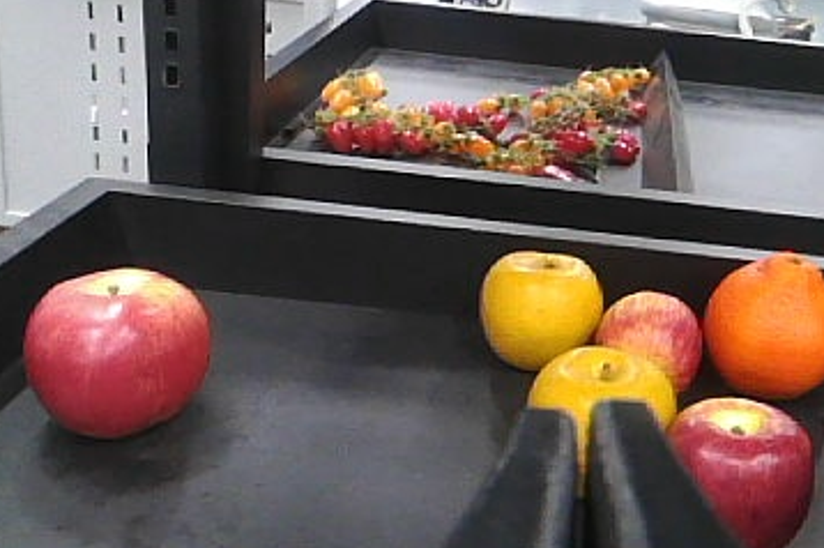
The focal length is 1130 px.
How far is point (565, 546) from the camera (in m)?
0.09
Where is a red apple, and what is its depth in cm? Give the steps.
Position in the image: (652, 325)
Edges: (613, 306), (701, 357)
Apparent size = √((701 - 613)² + (357 - 306)²) = 102 px
Actual size ≈ 6.4 cm
Distance from the camera = focal length × actual size / apparent size = 1130 × 6.4 / 102 = 70.9 cm
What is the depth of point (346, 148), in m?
1.14
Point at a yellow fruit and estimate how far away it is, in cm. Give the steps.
Position in the image: (542, 302)
Edges: (479, 310), (601, 310)
Apparent size = 601 - 479 = 122 px
Actual size ≈ 8.1 cm
Distance from the camera = focal length × actual size / apparent size = 1130 × 8.1 / 122 = 75.0 cm
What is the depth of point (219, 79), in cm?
84.4
